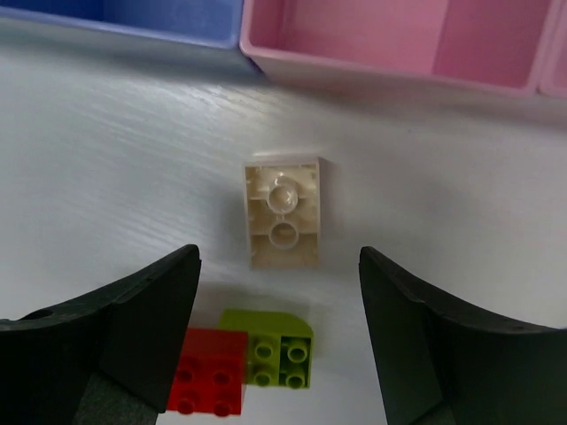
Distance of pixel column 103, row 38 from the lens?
approx. 10.2 centimetres
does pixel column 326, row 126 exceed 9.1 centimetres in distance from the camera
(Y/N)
Y
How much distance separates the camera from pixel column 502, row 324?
approx. 6.8 centimetres
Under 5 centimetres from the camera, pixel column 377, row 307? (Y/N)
N
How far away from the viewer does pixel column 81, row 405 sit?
approx. 7.1 centimetres
